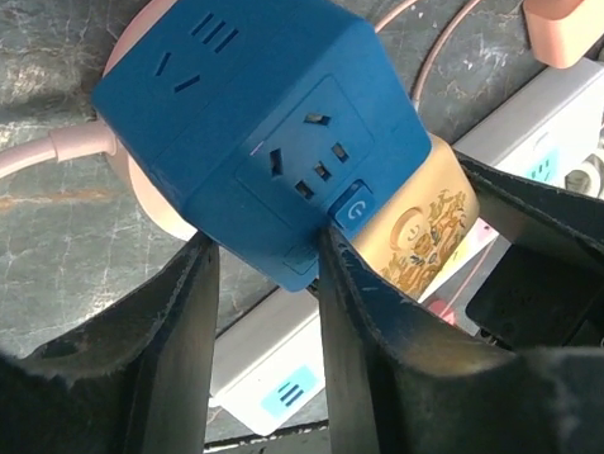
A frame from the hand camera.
(1) Would pushing the plug at (566, 14) to the left, as seen from the camera, move it toward the blue cube socket at (253, 105)?
Solution: yes
(2) Using a depth slice that isolates whichever of the plug at (566, 14) and the blue cube socket at (253, 105) is nearer, would the slice exclude the blue cube socket at (253, 105)?
Solution: no
(3) If the camera moved only as far as the blue cube socket at (253, 105) is away, would it still fall short of the plug at (566, 14)?
Solution: yes
(4) For a viewer looking at a mirror reflection of this photo, which item sits on the left-hand side, the plug at (566, 14) or the blue cube socket at (253, 105)?
Solution: the plug
